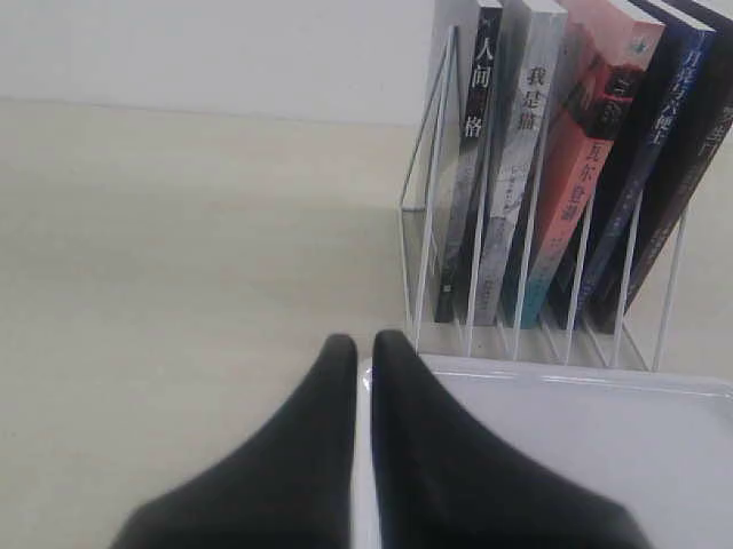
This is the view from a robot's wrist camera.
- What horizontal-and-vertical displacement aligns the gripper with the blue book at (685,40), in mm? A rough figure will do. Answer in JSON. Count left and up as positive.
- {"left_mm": -158, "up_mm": 70}
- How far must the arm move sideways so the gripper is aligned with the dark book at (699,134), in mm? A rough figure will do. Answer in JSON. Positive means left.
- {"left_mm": -194}
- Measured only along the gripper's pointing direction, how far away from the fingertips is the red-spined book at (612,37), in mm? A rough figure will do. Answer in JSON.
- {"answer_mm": 209}
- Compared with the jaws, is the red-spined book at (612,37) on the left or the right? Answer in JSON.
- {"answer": "right"}
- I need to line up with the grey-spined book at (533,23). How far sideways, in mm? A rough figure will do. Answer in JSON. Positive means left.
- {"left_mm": -81}
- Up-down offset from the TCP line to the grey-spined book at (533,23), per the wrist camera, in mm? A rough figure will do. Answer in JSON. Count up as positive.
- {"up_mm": 78}
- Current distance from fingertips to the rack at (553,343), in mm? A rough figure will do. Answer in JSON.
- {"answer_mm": 294}
